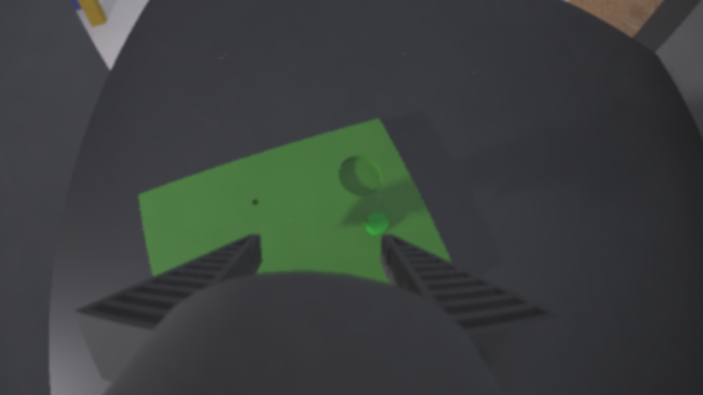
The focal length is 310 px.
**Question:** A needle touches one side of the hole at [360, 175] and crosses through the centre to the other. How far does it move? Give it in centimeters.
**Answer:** 3.1

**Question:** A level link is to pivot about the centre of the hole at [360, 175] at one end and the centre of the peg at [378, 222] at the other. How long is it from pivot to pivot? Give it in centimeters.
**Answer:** 3.6

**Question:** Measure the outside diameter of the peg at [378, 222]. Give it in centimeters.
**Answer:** 1.3

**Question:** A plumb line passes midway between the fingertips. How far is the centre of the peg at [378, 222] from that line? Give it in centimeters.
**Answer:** 4.3

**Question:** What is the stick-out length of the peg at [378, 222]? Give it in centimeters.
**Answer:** 0.7

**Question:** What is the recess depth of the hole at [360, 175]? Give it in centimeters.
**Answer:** 0.6

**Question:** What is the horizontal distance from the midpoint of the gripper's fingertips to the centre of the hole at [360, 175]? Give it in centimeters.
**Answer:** 6.4

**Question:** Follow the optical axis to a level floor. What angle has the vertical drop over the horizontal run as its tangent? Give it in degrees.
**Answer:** 67

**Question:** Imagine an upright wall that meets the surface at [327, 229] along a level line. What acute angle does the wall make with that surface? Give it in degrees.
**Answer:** 90

